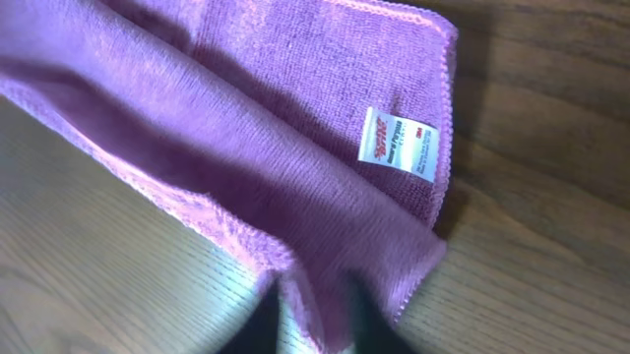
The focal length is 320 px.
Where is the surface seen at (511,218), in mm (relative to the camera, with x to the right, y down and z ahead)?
(75, 16, 120)

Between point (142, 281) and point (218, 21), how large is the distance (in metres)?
0.167

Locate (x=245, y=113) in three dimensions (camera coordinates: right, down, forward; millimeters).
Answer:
(-29, -27, 139)

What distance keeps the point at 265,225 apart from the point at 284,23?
0.091 m

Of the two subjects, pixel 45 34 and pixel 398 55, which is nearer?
pixel 398 55

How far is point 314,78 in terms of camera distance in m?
0.142

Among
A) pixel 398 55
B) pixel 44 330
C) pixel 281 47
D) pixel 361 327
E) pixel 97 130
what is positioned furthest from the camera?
pixel 44 330

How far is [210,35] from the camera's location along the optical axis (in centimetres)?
16.0

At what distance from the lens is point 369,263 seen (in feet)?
0.394

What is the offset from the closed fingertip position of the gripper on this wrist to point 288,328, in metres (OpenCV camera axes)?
(-0.012, 0.044, 0.068)

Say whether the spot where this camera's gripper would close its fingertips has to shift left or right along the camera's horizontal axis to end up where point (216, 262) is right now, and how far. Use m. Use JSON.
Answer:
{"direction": "left", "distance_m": 0.054}

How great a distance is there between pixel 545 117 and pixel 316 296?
0.349 ft

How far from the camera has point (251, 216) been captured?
14.0cm

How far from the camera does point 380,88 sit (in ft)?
0.430

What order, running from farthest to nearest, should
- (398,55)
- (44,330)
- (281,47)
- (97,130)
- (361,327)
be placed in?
1. (44,330)
2. (97,130)
3. (281,47)
4. (398,55)
5. (361,327)

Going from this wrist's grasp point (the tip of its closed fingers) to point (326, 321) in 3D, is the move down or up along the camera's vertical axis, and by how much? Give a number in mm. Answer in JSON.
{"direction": "down", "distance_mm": 21}

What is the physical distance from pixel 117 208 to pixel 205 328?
9.7cm

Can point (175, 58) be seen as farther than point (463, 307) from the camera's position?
Yes

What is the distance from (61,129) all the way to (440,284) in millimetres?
224

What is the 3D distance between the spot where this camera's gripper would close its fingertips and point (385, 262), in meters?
0.037

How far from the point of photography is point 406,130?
127mm

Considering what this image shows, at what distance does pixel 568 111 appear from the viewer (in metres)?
0.109

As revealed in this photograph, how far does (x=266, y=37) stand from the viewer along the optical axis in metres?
0.149

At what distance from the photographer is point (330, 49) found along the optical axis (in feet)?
0.452

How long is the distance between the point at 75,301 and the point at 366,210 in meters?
0.249

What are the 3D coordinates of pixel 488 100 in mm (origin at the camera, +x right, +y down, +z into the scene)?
(66, -28, 118)

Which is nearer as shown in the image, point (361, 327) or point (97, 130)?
point (361, 327)
